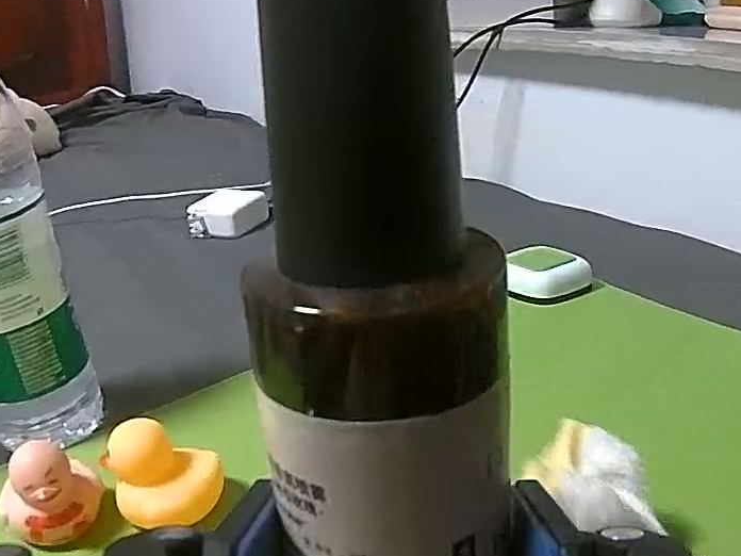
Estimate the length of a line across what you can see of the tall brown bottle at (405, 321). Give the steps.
Real size ~ 3.4 cm
Opposite edges: (248, 324), (505, 320)
Apparent size = sqrt((505 - 248)**2 + (324 - 320)**2) = 257 px
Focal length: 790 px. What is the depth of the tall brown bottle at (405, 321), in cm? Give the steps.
Depth = focal length * real size / apparent size = 790 * 3.4 / 257 = 10.5 cm
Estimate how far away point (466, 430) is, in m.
0.11
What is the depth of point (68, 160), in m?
1.11
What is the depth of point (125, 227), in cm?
73.4
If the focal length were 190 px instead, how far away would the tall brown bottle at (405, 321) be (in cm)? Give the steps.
Depth = focal length * real size / apparent size = 190 * 3.4 / 257 = 2.5 cm
